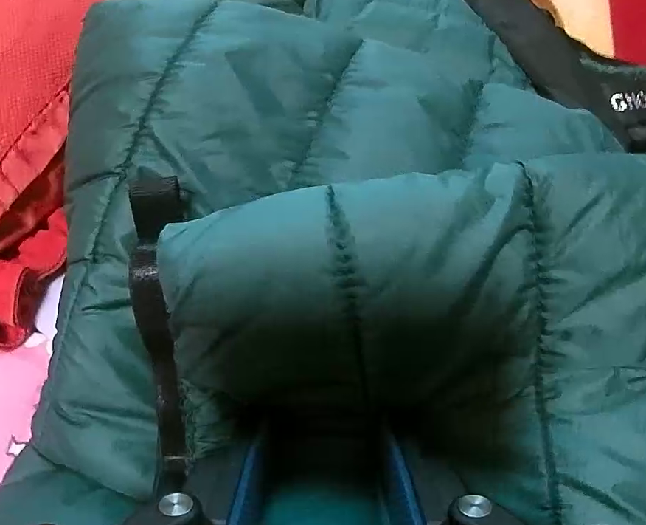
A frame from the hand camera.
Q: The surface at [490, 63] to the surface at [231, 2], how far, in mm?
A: Best guess: 107 millimeters.
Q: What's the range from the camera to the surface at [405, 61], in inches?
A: I'd say 5.6 inches.
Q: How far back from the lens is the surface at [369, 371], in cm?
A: About 9.3 centimeters.
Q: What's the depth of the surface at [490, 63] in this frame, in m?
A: About 0.172 meters.
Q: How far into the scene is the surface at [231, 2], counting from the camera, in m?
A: It's roughly 0.142 meters from the lens.
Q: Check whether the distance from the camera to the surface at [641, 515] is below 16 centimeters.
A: Yes.
